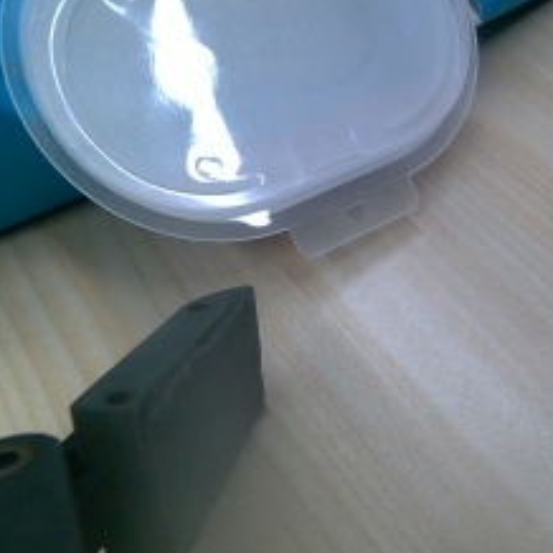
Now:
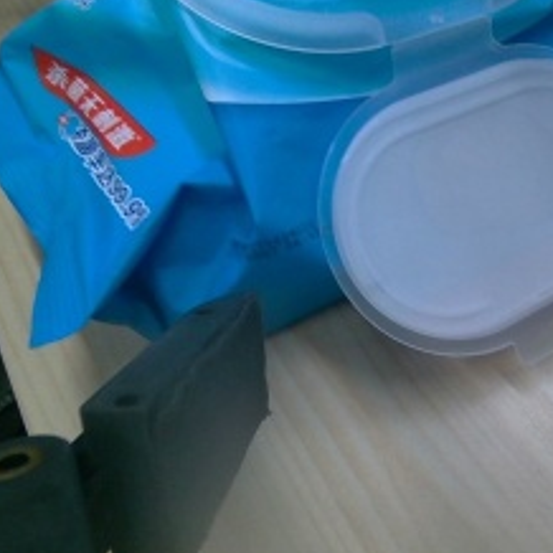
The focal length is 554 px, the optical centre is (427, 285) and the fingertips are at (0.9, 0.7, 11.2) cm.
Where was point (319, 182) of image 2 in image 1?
out of view
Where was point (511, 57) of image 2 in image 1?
out of view
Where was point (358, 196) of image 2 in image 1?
[63, 33]
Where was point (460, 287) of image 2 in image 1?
[212, 156]
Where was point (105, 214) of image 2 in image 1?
out of view
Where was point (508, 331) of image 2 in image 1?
[283, 214]
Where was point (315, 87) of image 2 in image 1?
out of view
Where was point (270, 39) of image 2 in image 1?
out of view
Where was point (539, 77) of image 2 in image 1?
out of view
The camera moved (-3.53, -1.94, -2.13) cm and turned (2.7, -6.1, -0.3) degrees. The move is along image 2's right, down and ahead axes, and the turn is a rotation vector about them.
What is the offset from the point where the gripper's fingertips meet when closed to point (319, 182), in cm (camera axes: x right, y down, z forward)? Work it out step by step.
In image 1: out of view, so can't triangulate
Estimated depth ≈ 11.6 cm
Right of the camera = (x - centre x) · depth / focal length = (319 - 427) · 11.6 / 554 = -2.3 cm
Down from the camera = (y - centre y) · depth / focal length = (182 - 285) · 11.6 / 554 = -2.2 cm
From the fingertips = (right, down, depth) - fingertips = (-2.3, -2.2, 11.6) - (0.9, 0.7, 11.2) = (-3.2, -2.9, 0.4) cm
Would the fingertips close on that exact spot? no
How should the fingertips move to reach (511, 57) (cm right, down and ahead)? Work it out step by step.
In image 1: out of view, so can't triangulate
Estimated depth ≈ 13.1 cm
Right of the camera = (x - centre x) · depth / focal length = (511 - 427) · 13.1 / 554 = 2.0 cm
Down from the camera = (y - centre y) · depth / focal length = (57 - 285) · 13.1 / 554 = -5.4 cm
From the fingertips = (right, down, depth) - fingertips = (2.0, -5.4, 13.1) - (0.9, 0.7, 11.2) = (1.1, -6.1, 1.9) cm
Would the fingertips close on that exact spot? no
